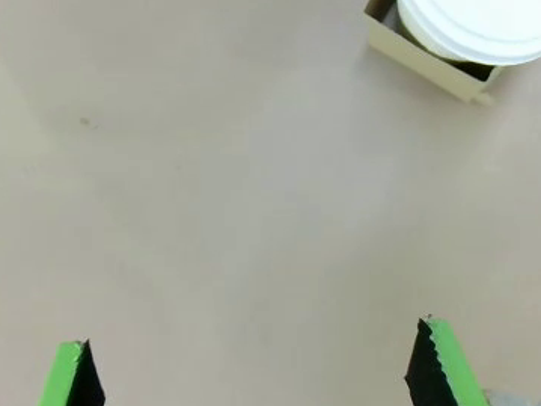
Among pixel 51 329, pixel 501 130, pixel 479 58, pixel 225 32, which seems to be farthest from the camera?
pixel 51 329

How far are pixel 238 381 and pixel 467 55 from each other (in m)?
0.31

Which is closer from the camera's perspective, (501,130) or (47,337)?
(501,130)

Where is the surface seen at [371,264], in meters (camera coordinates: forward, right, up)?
(0.398, 0.075, -0.045)

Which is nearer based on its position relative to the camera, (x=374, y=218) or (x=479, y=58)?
(x=479, y=58)

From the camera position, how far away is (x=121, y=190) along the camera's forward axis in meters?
0.44

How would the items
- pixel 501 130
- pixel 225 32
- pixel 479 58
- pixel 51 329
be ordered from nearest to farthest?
1. pixel 479 58
2. pixel 501 130
3. pixel 225 32
4. pixel 51 329

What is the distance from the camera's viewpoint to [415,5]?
0.717ft

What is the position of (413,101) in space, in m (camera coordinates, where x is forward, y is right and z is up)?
(0.382, 0.104, 0.072)

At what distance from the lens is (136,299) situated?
1.448ft

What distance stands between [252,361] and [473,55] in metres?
0.30

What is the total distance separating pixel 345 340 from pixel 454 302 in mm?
87

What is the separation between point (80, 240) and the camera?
449 millimetres

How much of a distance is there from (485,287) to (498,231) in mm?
42

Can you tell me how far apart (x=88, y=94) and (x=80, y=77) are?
0.055ft

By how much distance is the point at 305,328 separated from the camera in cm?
41.2

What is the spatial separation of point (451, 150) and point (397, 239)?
0.07 meters

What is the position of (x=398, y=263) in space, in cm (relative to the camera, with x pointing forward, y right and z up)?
(39.3, 9.4, -4.4)

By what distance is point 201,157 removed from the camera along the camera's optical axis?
16.48 inches

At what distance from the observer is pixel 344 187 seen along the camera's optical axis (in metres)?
0.40

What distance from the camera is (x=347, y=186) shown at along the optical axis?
15.63 inches

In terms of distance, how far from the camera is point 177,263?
430 millimetres

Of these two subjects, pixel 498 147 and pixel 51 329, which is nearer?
pixel 498 147
